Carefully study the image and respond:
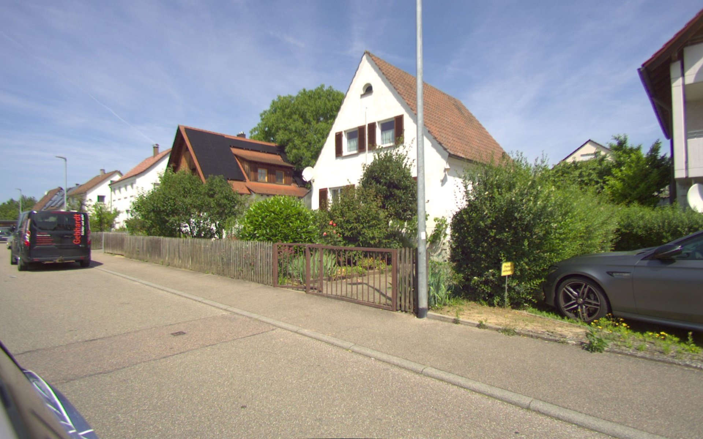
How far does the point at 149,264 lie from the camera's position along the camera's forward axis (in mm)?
13802

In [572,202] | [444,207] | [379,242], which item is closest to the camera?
[572,202]

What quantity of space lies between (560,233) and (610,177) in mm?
19667

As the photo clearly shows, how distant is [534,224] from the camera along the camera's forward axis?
5.49 m

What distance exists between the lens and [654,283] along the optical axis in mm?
4462

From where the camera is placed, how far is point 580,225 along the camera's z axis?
18.8 ft

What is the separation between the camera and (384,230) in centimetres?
1087

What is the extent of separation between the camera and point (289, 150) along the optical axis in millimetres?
36153

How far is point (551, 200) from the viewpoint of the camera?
5.50 m

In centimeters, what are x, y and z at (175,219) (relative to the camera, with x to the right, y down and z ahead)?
(-671, 5, 1436)

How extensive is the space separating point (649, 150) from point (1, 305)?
26.7 meters

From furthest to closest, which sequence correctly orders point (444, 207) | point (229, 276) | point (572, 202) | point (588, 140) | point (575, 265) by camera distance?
point (588, 140), point (444, 207), point (229, 276), point (572, 202), point (575, 265)

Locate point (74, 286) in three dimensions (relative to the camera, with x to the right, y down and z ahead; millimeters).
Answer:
(-6787, 1660, 9142)

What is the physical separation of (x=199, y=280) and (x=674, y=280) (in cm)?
951

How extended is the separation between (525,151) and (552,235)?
1352mm

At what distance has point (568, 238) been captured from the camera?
6054mm

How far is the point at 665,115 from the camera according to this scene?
15.6 meters

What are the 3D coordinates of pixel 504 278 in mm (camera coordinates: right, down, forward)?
(2570, 959, 5915)

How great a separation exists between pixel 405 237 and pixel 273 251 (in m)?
6.24

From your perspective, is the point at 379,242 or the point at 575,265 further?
the point at 379,242

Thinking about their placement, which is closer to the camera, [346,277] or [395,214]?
[346,277]

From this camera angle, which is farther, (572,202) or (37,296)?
(37,296)

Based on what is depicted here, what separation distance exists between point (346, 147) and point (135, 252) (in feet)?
34.5
